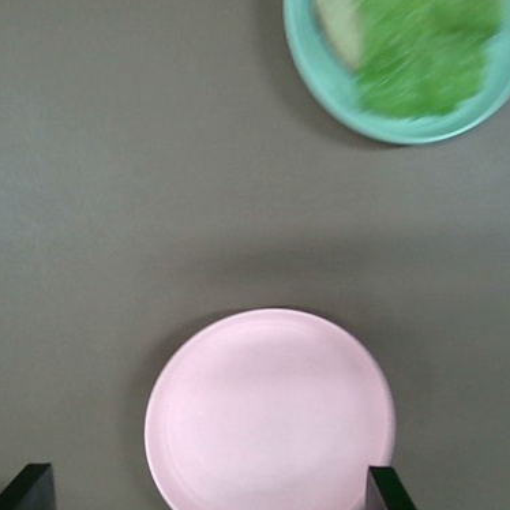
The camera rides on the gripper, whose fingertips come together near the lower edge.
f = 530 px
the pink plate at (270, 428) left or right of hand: right
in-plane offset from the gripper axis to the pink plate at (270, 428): right 0.033 m; down 0.071 m
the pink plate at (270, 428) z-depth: 0.441 m
